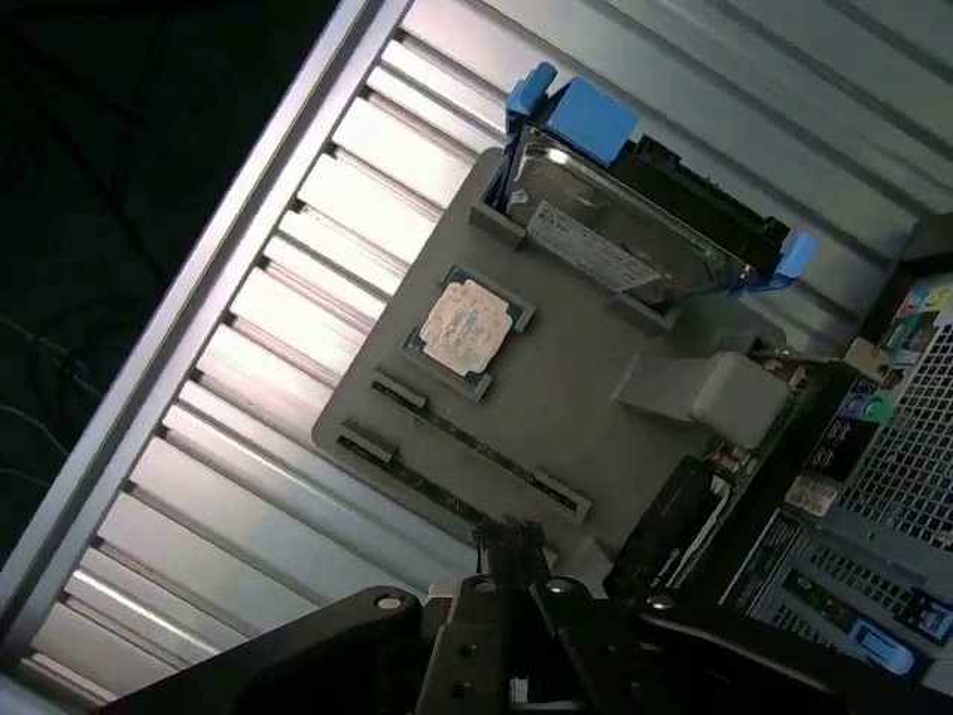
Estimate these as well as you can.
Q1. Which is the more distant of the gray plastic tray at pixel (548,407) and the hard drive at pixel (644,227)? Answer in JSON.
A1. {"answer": "gray plastic tray"}

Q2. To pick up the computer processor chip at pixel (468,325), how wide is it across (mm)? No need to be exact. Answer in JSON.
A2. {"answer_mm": 44}

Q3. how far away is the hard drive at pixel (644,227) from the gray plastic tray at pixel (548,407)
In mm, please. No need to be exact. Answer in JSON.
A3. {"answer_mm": 156}

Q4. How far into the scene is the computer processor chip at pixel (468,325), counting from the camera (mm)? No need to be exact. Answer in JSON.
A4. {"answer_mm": 334}

